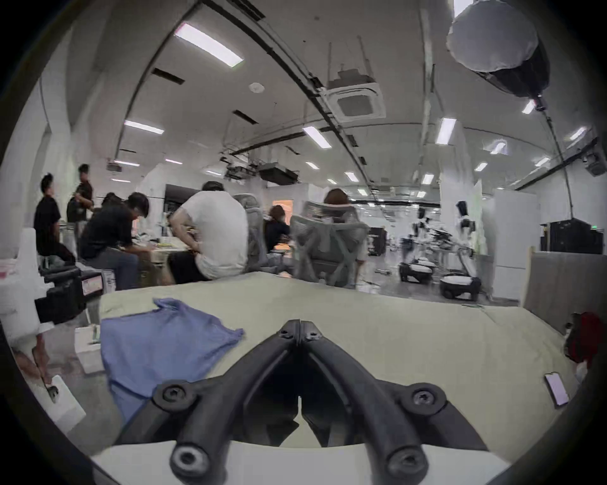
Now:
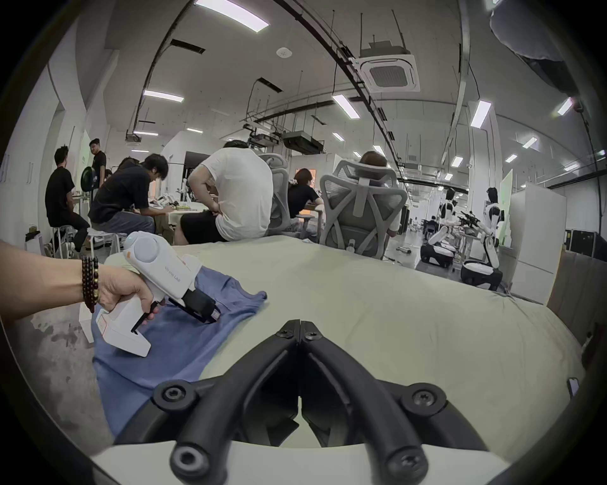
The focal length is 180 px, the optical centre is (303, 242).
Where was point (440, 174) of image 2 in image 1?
[413, 192]
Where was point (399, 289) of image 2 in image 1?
[362, 315]
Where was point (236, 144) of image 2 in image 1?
[212, 187]
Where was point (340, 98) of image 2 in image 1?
[311, 130]
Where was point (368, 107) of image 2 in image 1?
[338, 136]
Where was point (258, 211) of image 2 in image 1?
[235, 250]
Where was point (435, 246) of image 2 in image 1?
[412, 265]
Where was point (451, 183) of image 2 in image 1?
[425, 200]
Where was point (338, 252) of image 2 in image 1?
[311, 285]
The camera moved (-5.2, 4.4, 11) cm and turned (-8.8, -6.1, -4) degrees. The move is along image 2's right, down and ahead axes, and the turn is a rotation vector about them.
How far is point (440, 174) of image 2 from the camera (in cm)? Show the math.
In image 1: (413, 192)
Lens distortion: too large to triangulate
Estimated depth: about 567.3 cm
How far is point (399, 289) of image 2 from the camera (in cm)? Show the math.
In image 1: (362, 315)
Lens distortion: too large to triangulate
Estimated depth: about 60.0 cm
